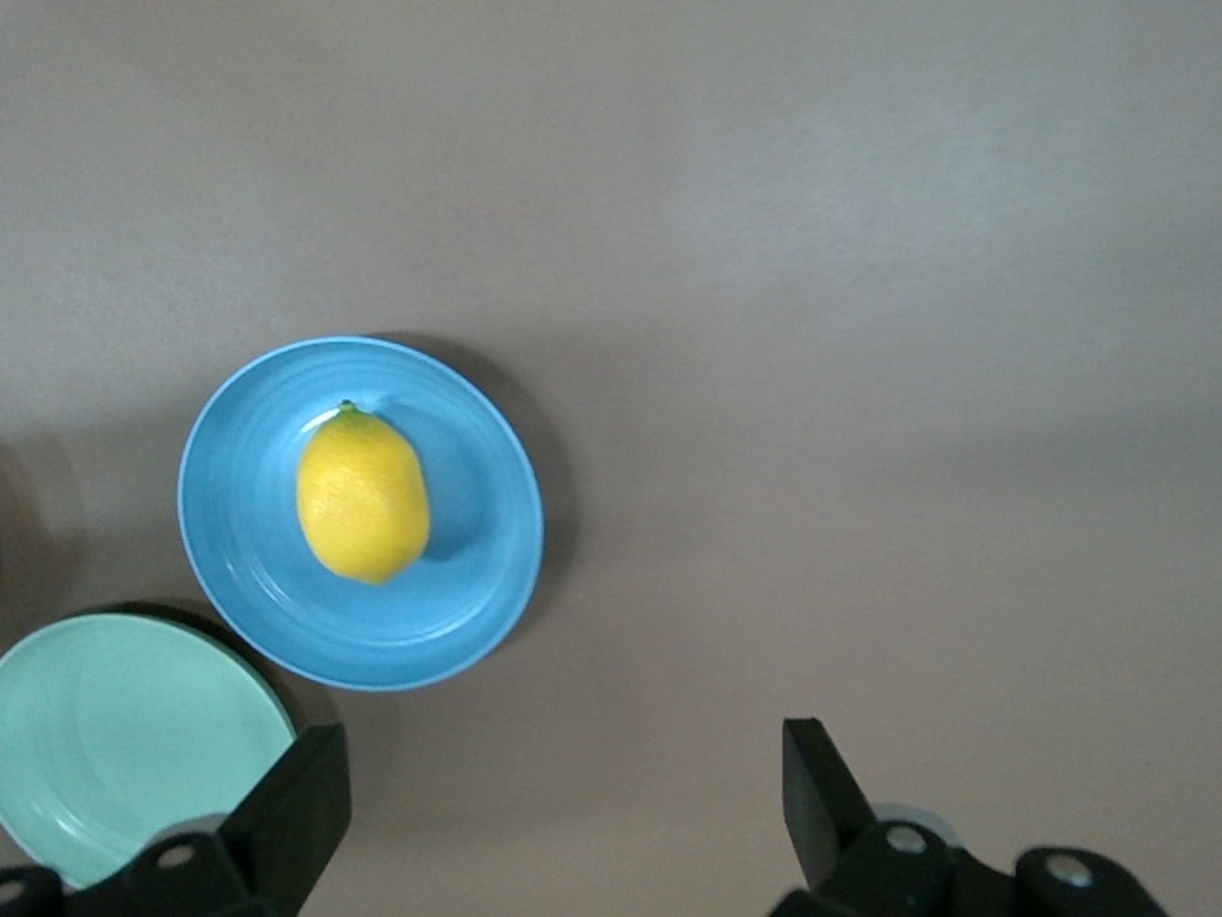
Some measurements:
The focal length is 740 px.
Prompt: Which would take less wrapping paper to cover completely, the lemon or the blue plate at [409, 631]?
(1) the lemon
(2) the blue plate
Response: (1)

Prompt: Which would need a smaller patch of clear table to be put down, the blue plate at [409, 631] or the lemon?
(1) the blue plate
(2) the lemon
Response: (2)

